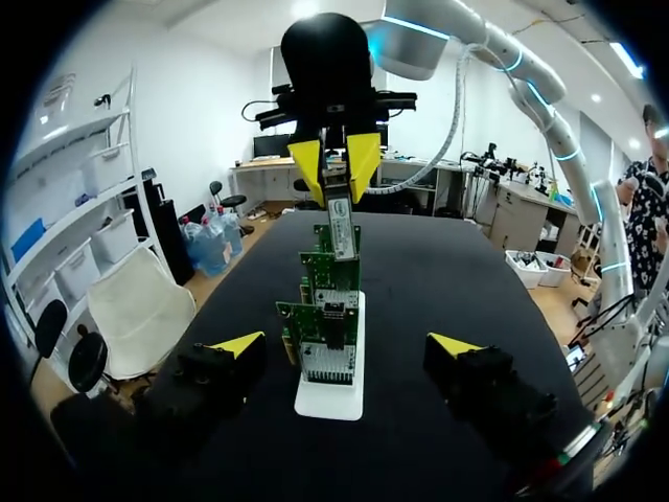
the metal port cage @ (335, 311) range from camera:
0.157 m
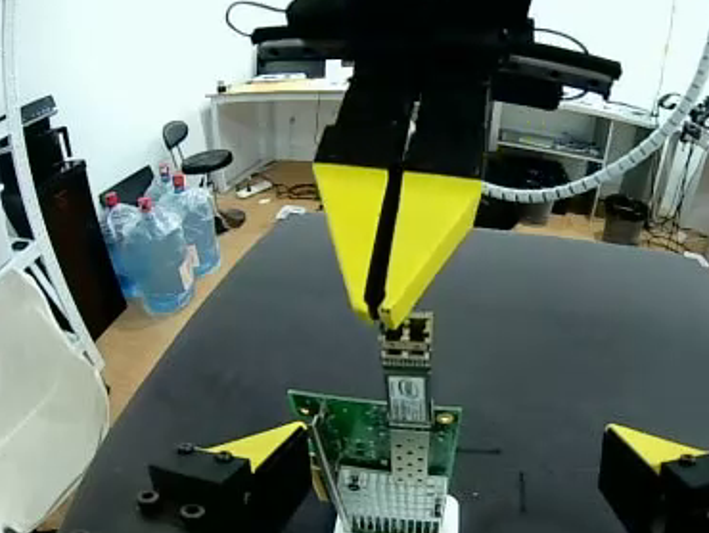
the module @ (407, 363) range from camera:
0.122 m
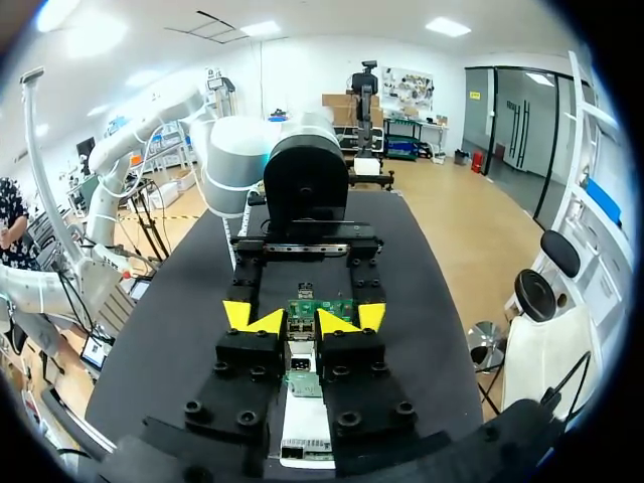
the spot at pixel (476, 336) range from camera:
0.890 m
